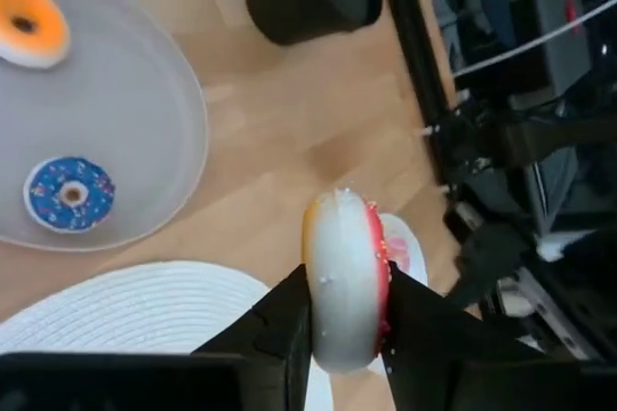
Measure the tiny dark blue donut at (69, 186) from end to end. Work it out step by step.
Actual size ≈ 4.7 cm
Endpoints: (69, 156), (69, 232)
Size in pixels = 232 - 156 = 76 px
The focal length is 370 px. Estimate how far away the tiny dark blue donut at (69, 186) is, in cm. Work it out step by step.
Depth = focal length × actual size / size in pixels = 370 × 4.7 / 76 = 22.9 cm
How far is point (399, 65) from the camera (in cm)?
59.1
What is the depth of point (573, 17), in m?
0.867
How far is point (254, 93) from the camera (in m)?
0.369
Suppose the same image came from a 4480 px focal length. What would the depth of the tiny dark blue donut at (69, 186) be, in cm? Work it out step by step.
Depth = focal length × actual size / size in pixels = 4480 × 4.7 / 76 = 277.1 cm
